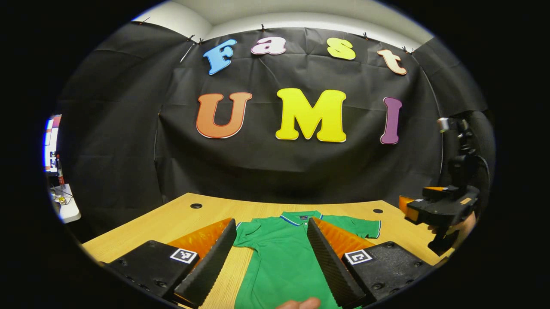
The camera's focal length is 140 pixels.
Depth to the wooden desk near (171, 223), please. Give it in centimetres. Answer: 31.2 centimetres
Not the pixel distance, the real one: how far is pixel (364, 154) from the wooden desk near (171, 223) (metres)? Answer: 0.903 metres
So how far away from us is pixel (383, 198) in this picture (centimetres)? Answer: 61.3 centimetres
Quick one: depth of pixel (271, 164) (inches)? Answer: 25.1 inches
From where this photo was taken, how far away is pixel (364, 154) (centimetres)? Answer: 60.5 centimetres
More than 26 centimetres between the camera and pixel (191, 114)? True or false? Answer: true
